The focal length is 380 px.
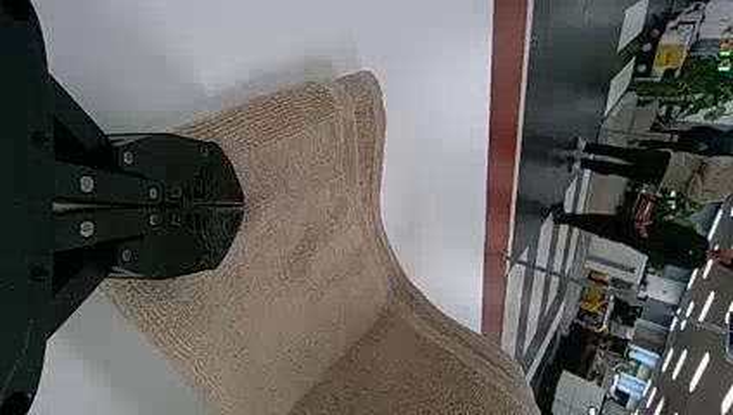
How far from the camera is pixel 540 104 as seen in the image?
3297mm

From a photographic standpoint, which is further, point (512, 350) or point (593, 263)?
point (593, 263)

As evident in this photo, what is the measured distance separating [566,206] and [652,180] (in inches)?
44.61

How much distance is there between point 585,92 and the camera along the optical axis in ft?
14.79

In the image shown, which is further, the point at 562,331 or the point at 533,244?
the point at 562,331

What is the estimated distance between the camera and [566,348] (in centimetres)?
818.5

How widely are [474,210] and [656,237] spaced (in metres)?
4.71

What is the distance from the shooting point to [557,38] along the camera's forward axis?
10.549 feet

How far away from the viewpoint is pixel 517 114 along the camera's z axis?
2.92m

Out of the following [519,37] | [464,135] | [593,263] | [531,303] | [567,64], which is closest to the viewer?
[464,135]

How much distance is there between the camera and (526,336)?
17.007 feet

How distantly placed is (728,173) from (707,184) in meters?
0.18

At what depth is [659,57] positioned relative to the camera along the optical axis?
687.6 centimetres

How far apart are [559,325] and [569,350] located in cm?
137.3

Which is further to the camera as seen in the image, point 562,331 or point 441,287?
point 562,331

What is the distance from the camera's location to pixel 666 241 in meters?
4.01

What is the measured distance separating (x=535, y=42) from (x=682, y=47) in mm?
6045

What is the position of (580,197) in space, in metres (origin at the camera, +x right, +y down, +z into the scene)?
(3.297, -0.124, 5.756)

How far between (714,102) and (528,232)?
19.015 ft

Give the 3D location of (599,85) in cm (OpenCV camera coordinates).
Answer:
(310.4, -161.1, 496.0)

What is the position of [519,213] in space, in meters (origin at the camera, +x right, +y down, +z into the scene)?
(1.472, 0.073, 3.602)

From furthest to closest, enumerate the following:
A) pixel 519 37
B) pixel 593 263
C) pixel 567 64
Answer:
pixel 593 263 > pixel 567 64 > pixel 519 37

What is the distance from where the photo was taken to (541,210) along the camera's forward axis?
4223 millimetres
